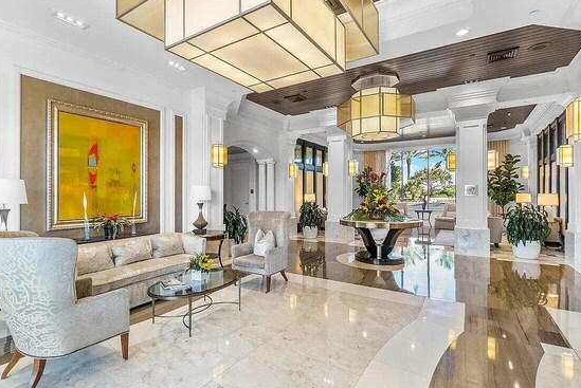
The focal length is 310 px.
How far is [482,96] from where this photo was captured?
6302mm

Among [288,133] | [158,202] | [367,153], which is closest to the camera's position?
[158,202]

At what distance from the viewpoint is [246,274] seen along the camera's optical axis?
3.99 meters

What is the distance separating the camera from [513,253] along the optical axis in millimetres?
6779

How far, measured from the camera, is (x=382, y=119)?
4994 millimetres

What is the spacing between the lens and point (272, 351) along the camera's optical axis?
8.47ft

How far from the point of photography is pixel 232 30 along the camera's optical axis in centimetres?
220

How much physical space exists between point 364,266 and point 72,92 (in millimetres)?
5306

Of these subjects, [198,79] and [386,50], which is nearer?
[386,50]

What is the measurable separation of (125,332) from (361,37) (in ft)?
10.5

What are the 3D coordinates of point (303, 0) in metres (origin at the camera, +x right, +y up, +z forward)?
(0.08, 1.33, 2.16)

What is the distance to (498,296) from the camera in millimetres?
4125

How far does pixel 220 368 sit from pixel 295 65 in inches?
102

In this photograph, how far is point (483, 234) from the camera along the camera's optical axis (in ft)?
22.5

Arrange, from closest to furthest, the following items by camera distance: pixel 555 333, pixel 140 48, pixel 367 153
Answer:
1. pixel 555 333
2. pixel 140 48
3. pixel 367 153

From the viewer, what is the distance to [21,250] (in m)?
1.81

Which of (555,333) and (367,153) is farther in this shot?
(367,153)

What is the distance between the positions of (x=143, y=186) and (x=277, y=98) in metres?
3.52

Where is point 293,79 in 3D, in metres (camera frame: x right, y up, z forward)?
(0.02, 1.15, 3.14)

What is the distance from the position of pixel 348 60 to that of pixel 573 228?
5898mm

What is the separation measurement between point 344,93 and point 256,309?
472cm

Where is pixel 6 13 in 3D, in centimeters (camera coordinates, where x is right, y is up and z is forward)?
(-304, 194, 318)
